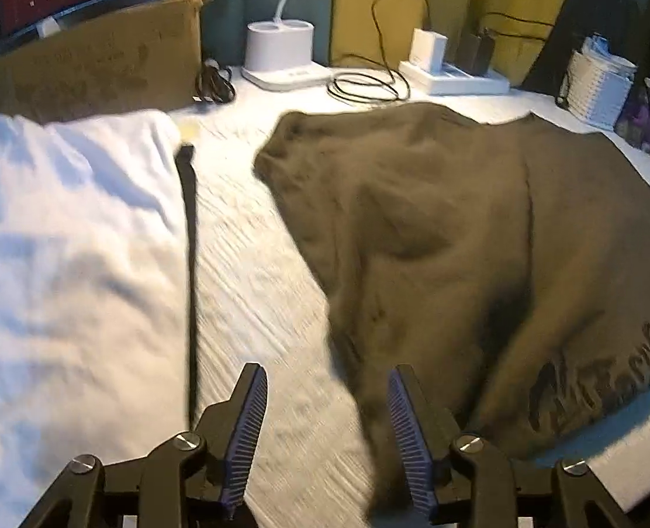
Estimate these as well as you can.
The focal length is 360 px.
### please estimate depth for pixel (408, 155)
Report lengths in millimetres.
about 282 millimetres

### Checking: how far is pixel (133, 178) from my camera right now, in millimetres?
about 224 millimetres

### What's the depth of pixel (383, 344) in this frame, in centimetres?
about 17.9 centimetres

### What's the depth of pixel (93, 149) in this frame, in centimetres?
about 22.7 centimetres

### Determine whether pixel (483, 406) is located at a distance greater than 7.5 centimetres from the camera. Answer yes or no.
yes

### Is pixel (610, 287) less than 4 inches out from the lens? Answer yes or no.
no

